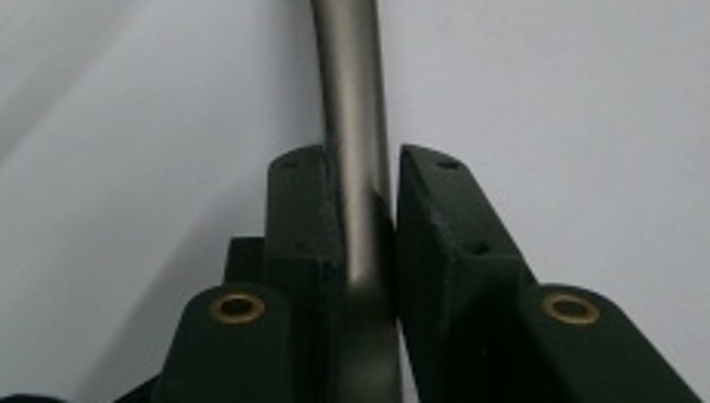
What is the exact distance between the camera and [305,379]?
0.078 metres

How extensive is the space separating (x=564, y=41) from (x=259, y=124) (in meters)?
0.072

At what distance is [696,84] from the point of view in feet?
0.500

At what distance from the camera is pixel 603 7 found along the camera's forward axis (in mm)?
158

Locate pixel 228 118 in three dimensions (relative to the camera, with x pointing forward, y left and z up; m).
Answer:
(0.134, 0.026, 0.017)

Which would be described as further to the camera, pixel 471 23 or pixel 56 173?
pixel 471 23

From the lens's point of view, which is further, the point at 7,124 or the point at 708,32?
the point at 708,32

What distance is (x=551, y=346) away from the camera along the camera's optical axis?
0.219ft

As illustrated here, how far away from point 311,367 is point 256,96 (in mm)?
73

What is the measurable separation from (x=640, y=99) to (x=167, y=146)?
10.2 centimetres

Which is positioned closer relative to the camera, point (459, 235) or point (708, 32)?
point (459, 235)

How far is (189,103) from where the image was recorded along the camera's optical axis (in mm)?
134

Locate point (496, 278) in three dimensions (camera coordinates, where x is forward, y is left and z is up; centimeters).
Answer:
(7.6, -1.5, -0.8)

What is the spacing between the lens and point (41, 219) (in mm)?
120

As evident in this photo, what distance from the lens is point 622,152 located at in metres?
0.143

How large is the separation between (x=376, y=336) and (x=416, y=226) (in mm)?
16

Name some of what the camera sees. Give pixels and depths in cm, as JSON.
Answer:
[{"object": "metal utensil", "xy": [345, 53], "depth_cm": 10.8}]

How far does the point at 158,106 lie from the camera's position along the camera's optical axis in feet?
0.435
